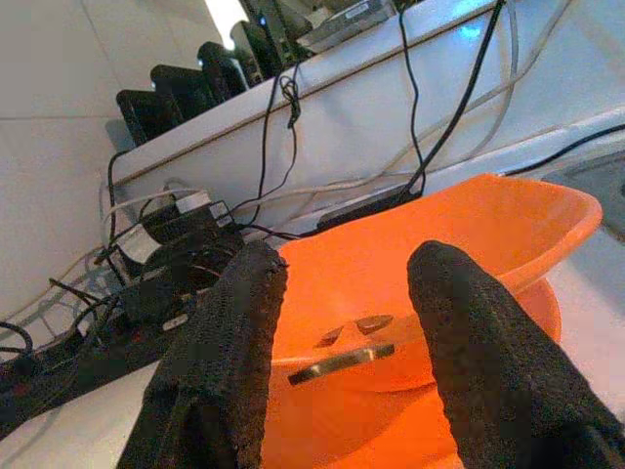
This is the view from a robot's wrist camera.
delta depth pixel <59, 445> vs the spoon near <343, 359>?
(A) 351 millimetres
(B) 735 millimetres
(C) 168 millimetres
(C)
What distance is pixel <311, 142> from the camera at?
(A) 1057 millimetres
(B) 309 millimetres
(C) 571 millimetres
(D) 167 millimetres
(C)
What depth would a depth sensor at the camera report for pixel <552, 364>?
(A) 61 millimetres
(B) 100 millimetres
(A)
Which is closer to where the photo was taken from, pixel <403, 151> or pixel <157, 150>?
(A) pixel <403, 151>
(B) pixel <157, 150>
(A)
